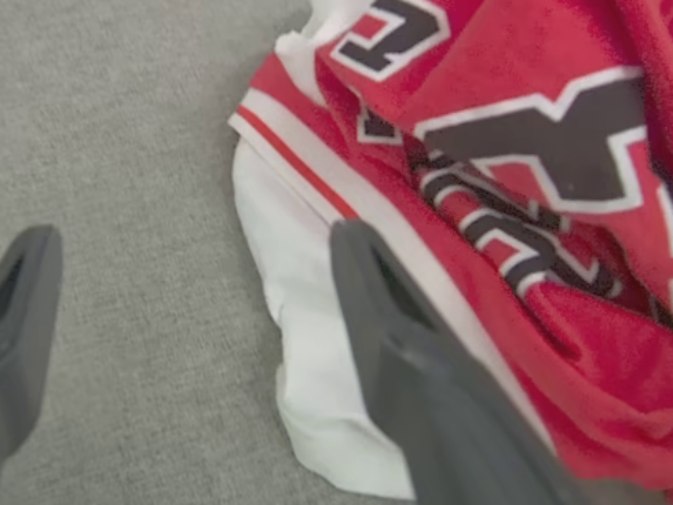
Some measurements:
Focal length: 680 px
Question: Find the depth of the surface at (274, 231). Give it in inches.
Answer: 8.5in

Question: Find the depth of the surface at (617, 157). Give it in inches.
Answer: 6.3in

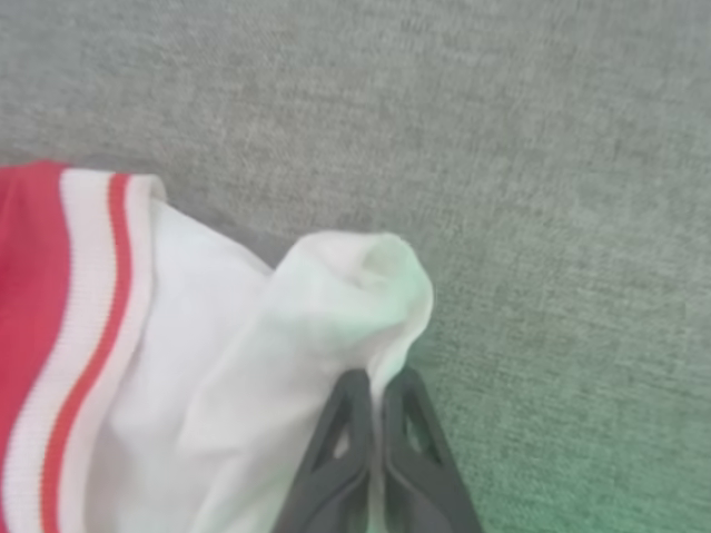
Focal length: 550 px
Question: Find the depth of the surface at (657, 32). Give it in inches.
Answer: 4.7in

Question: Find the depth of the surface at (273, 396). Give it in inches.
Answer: 3.6in

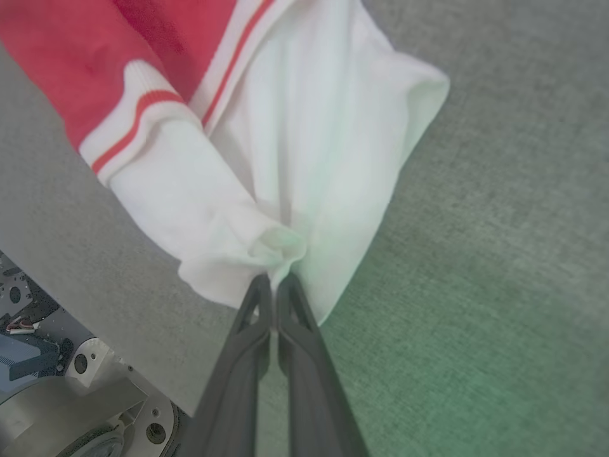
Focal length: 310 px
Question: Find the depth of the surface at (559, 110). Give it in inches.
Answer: 3.5in

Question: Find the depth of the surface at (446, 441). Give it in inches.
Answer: 4.0in

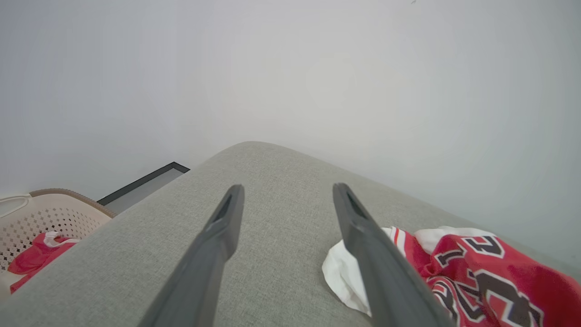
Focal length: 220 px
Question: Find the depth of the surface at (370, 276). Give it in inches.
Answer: 2.7in

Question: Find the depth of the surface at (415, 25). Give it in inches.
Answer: 18.3in

